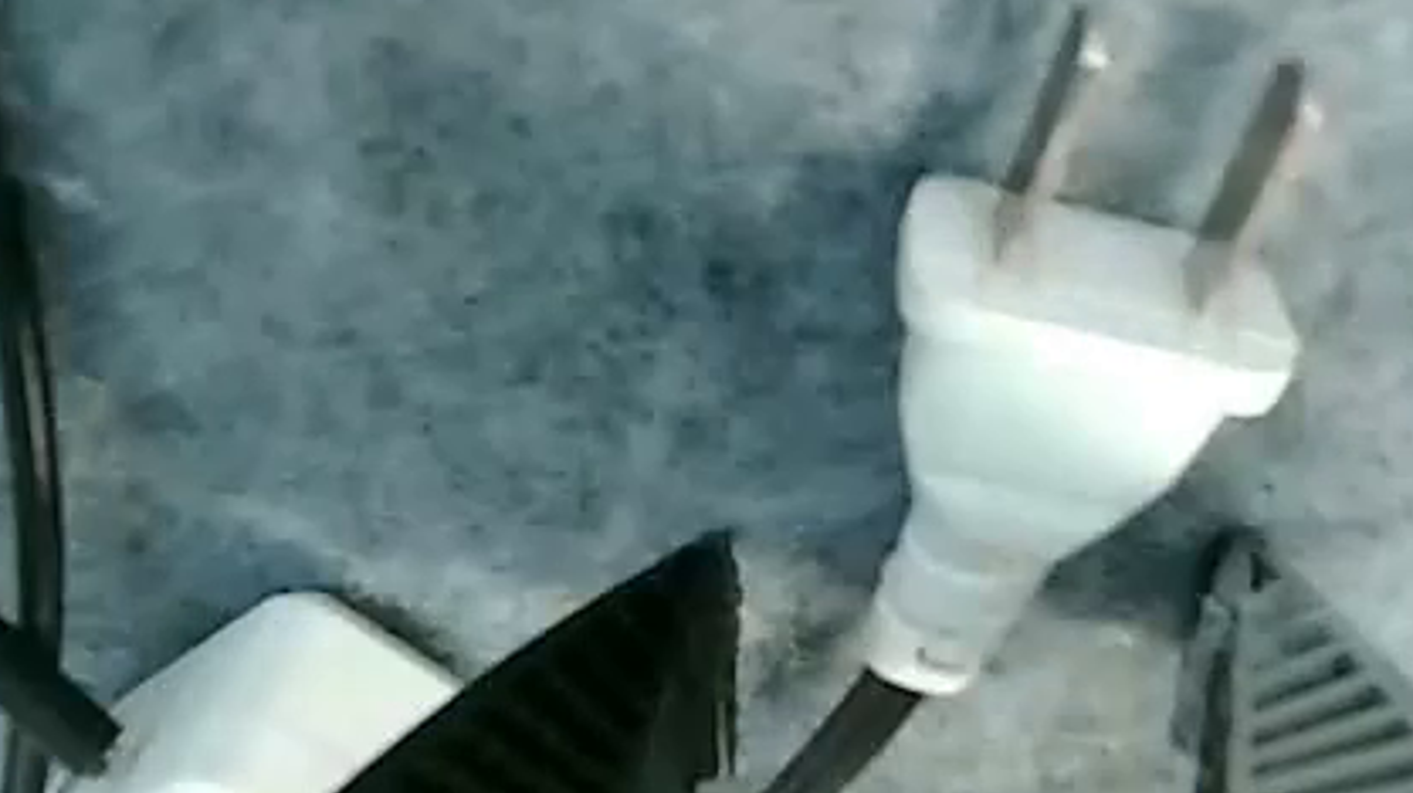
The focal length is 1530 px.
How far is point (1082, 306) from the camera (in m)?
0.104
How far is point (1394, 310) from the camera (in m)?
0.118
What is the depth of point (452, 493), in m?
0.133
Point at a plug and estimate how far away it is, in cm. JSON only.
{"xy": [1082, 343], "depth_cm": 10.3}
